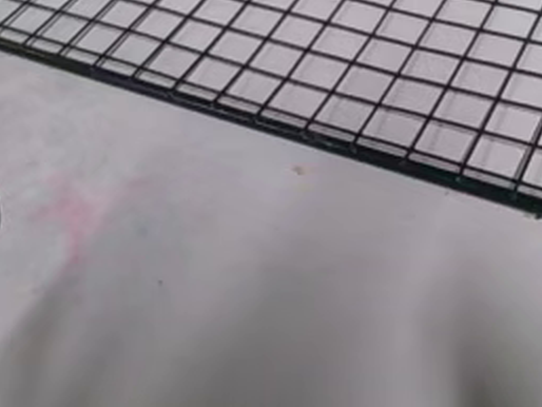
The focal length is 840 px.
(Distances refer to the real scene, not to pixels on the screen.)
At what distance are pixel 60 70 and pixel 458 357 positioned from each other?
14.1 cm

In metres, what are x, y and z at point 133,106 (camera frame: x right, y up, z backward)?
(-0.037, 0.026, -0.222)

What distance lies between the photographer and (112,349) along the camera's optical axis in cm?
17.1

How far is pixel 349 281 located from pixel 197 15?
109 mm

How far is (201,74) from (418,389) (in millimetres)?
110

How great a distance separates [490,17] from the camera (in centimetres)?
23.0

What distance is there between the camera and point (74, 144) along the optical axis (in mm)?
215

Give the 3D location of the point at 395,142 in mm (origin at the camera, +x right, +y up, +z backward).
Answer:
(30, 15, -202)

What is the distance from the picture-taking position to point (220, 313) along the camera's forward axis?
175 mm

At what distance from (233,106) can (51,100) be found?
53 mm

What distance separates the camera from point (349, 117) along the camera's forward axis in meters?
0.21

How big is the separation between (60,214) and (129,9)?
0.08 metres

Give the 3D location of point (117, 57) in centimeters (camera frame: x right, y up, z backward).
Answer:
(-4.5, 4.2, -23.8)

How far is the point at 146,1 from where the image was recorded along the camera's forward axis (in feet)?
0.84

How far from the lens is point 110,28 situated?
0.25 metres

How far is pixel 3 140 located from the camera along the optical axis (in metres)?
0.22

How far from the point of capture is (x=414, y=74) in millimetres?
218

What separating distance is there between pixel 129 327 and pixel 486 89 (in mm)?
107
